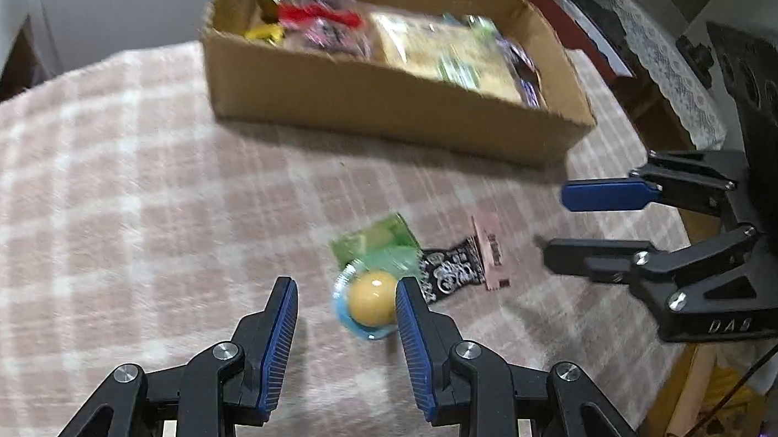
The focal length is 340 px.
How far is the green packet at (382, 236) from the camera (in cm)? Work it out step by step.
Actual size ≈ 4.4 cm
Endpoints: (332, 249), (410, 230)
Size in pixels = √((410 - 332)² + (249 - 230)²) = 80 px
Depth = focal length × actual size / size in pixels = 340 × 4.4 / 80 = 18.7 cm
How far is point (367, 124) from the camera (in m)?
0.194
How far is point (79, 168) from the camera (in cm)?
15.2
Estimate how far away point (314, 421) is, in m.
0.132
